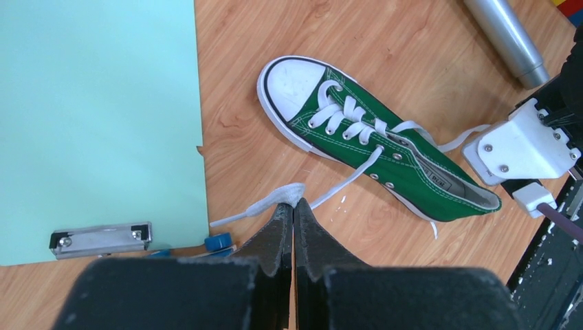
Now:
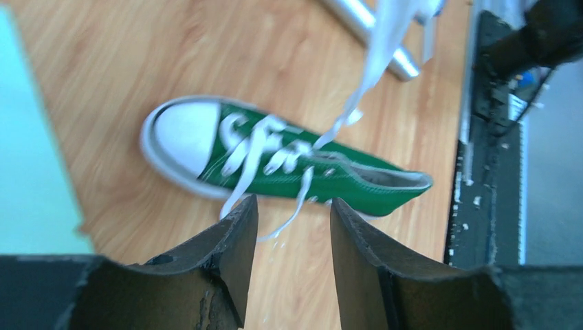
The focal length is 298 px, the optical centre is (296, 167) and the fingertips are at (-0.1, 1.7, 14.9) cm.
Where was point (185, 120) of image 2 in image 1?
[292, 74]
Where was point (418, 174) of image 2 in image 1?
[490, 194]
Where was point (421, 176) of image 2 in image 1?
[492, 196]
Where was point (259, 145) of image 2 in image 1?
[345, 112]
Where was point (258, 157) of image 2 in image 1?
[339, 122]
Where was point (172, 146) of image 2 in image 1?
[276, 92]
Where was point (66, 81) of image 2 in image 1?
[217, 35]
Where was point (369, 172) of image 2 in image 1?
[442, 173]
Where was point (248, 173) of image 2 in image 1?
[327, 133]
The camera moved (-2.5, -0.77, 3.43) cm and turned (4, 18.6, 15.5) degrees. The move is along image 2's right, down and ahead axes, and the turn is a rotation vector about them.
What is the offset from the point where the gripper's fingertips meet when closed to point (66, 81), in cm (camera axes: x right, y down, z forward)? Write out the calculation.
Match in image 1: (217, 35)
Lens distortion: small
With the camera's turn undone = (217, 35) rotated by (-4, -18.6, -15.5) degrees = (67, 82)
Disparity in x = 67 - 66 = 1 px, too small to triangulate
Estimated depth ~ 25.9 cm
Right of the camera ~ -20.3 cm
Down from the camera ~ -7.6 cm
From the fingertips = (right, down, depth) - fingertips = (-20.3, -7.6, 25.9) - (-0.1, 1.7, 14.9) = (-20.2, -9.3, 11.0) cm
Between the fingers? no
